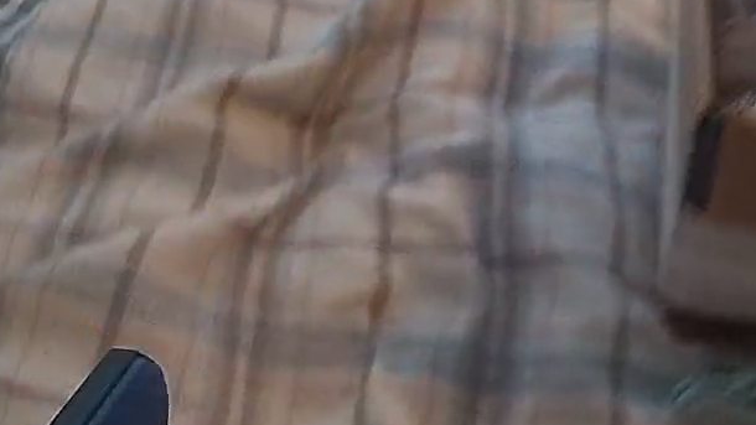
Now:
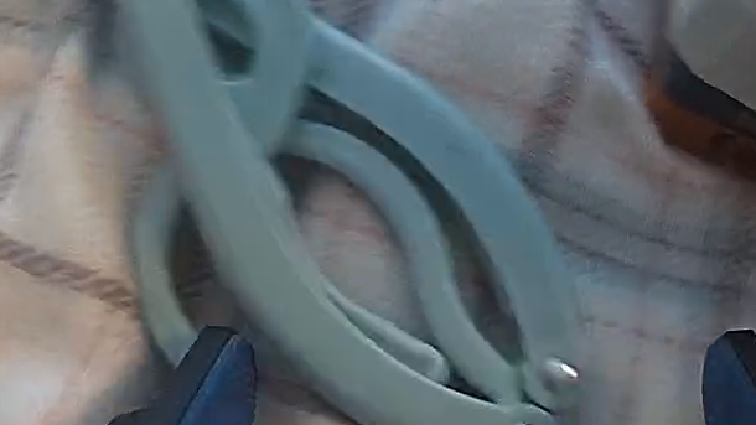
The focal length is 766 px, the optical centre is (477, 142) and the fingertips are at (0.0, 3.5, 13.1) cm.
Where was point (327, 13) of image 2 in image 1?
[498, 319]
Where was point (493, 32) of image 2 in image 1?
[581, 309]
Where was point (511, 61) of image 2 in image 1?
[593, 319]
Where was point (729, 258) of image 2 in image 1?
[721, 377]
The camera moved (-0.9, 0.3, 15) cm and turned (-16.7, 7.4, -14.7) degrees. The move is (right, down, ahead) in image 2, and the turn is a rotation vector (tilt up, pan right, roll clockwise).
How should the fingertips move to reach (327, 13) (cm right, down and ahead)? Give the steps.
Match in image 1: (498, 319)
Lens distortion: too large to triangulate
Depth ~ 13.9 cm
Right of the camera = (x - centre x) * depth / focal length = (327 - 477) * 13.9 / 766 = -2.7 cm
Down from the camera = (y - centre y) * depth / focal length = (13 - 142) * 13.9 / 766 = -2.3 cm
From the fingertips = (right, down, depth) - fingertips = (-2.7, -2.3, 13.9) - (0.0, 3.5, 13.1) = (-2.7, -5.8, 0.8) cm
Would the fingertips close on that exact spot? no
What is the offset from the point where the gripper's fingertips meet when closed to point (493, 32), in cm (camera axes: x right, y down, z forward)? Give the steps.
Match in image 1: (581, 309)
Lens distortion: too large to triangulate
Depth ~ 13.9 cm
Right of the camera = (x - centre x) * depth / focal length = (493 - 477) * 13.9 / 766 = 0.3 cm
Down from the camera = (y - centre y) * depth / focal length = (32 - 142) * 13.9 / 766 = -2.0 cm
From the fingertips = (right, down, depth) - fingertips = (0.3, -2.0, 13.9) - (0.0, 3.5, 13.1) = (0.3, -5.5, 0.8) cm
Would the fingertips close on that exact spot? no
